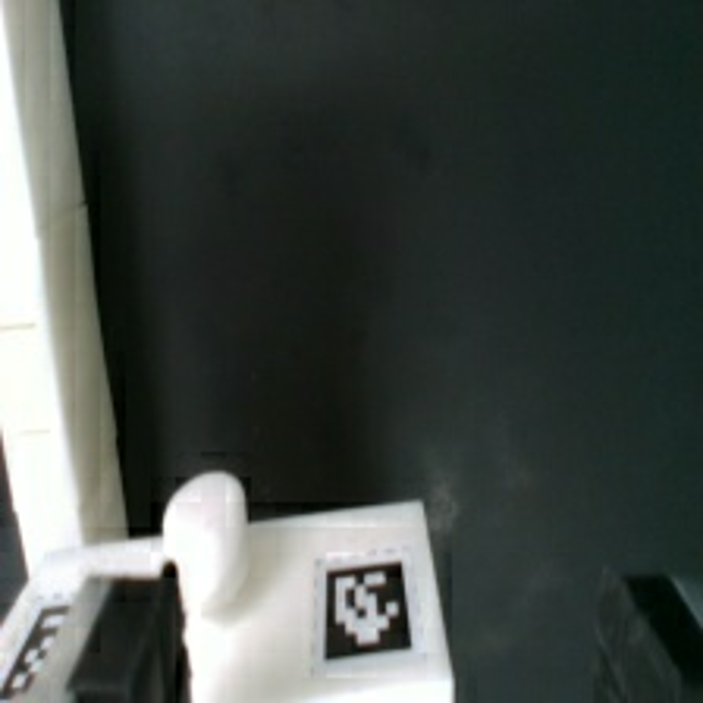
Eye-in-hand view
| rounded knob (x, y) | (208, 535) |
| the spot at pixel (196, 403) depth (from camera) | 19.0 cm |
